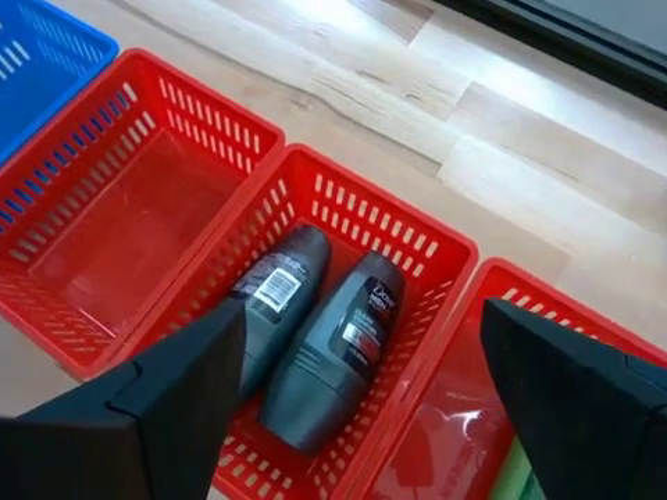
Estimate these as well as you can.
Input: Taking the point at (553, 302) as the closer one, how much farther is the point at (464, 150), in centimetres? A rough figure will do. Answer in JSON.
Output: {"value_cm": 9}
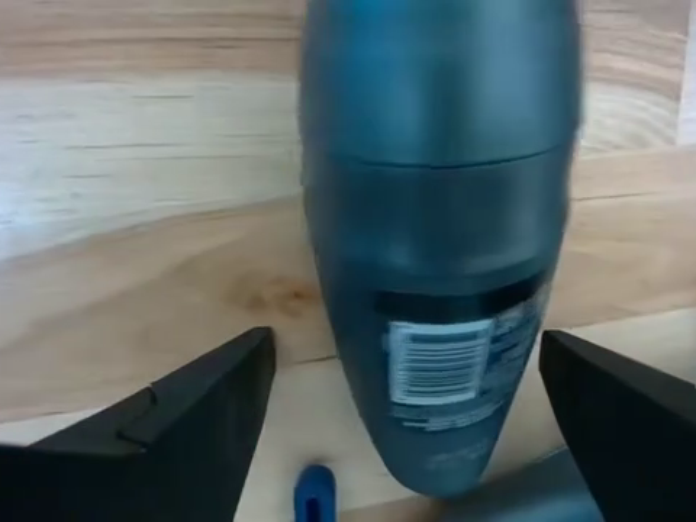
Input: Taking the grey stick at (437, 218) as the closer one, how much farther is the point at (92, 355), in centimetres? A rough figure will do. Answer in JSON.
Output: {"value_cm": 3}
